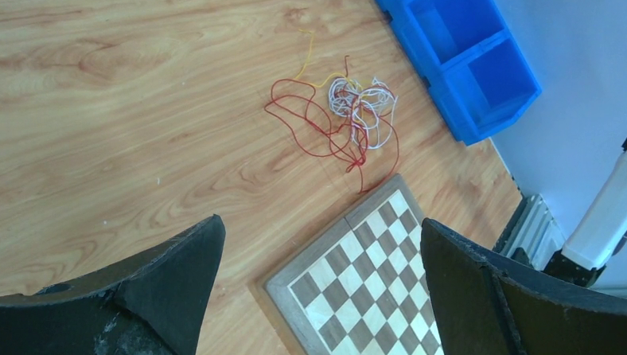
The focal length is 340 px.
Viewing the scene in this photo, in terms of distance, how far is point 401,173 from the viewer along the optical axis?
58.5 cm

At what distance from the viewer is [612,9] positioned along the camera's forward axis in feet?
2.040

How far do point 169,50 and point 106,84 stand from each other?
0.088 meters

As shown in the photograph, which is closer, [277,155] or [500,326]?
[500,326]

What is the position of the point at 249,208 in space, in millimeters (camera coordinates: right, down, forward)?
(-77, 38, 417)

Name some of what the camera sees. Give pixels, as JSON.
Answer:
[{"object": "cables", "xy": [342, 120]}]

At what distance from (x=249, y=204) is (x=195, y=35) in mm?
227

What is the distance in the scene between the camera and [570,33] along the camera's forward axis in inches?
26.56

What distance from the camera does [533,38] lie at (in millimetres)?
719

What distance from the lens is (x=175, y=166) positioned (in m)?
0.384

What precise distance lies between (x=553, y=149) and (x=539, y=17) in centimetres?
29.6

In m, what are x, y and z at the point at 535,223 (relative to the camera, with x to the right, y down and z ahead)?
(0.525, 0.109, 0.791)

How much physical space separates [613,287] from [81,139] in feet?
3.728

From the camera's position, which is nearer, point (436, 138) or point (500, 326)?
point (500, 326)

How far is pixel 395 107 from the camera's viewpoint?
0.628m

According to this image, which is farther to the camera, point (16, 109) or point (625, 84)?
point (625, 84)

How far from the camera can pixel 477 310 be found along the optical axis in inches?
3.65

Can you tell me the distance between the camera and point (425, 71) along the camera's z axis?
671mm
